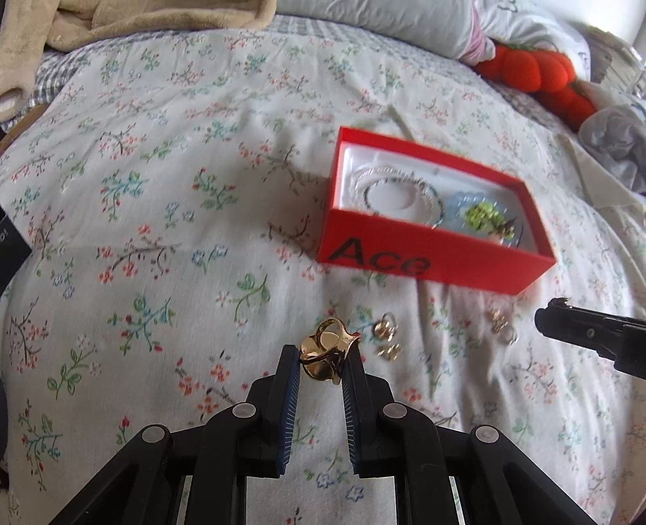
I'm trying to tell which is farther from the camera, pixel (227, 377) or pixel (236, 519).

pixel (227, 377)

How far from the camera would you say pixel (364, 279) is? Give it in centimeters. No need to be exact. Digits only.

21

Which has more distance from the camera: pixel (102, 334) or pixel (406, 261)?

pixel (406, 261)

